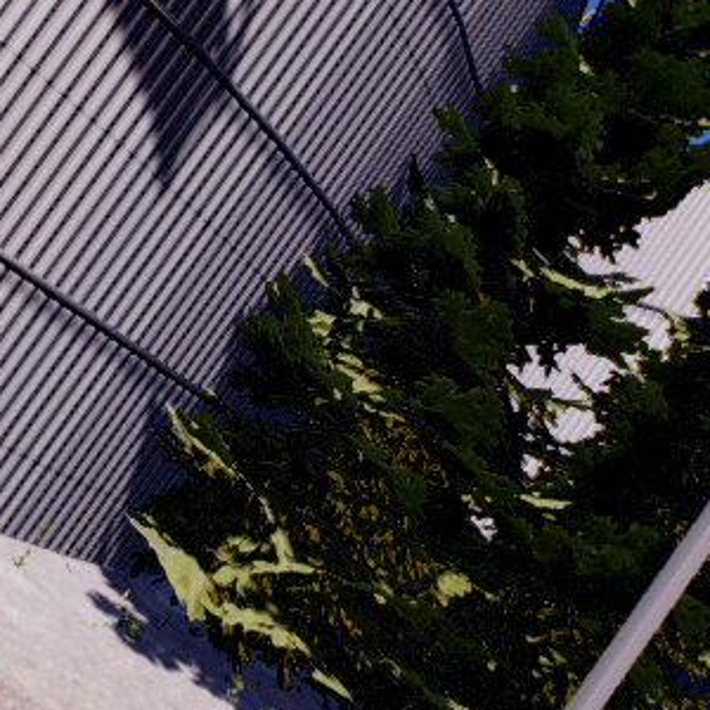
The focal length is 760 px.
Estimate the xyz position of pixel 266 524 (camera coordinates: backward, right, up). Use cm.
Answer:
(-952, -119, -217)

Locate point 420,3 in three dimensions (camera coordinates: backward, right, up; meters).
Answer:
(-10.23, 0.74, 4.52)

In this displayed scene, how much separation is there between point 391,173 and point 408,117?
0.81 m

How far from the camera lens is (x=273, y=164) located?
9.47m

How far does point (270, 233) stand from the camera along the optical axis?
9902mm

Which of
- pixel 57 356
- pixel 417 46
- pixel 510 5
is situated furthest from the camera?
pixel 510 5

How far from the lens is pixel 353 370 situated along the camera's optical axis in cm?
978

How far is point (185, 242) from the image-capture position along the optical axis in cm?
898

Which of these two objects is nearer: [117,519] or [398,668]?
[398,668]

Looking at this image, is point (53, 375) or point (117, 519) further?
point (117, 519)

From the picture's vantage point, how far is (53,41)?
7460 millimetres

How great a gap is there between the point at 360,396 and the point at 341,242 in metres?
2.50

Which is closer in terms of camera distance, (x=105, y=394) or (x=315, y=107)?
(x=105, y=394)

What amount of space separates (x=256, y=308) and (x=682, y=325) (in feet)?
22.0

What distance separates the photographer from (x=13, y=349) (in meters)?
7.96

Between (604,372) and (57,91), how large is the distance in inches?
446

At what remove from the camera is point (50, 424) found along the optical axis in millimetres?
8550

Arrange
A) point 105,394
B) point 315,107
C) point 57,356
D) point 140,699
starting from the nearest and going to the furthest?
point 140,699, point 57,356, point 105,394, point 315,107

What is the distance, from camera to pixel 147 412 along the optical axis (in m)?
9.55

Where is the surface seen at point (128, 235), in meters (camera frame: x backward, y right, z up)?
(-8.46, -2.64, 1.37)

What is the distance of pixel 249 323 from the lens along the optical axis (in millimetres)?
10261

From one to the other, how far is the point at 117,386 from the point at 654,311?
35.0 ft

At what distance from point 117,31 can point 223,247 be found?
2.74 m
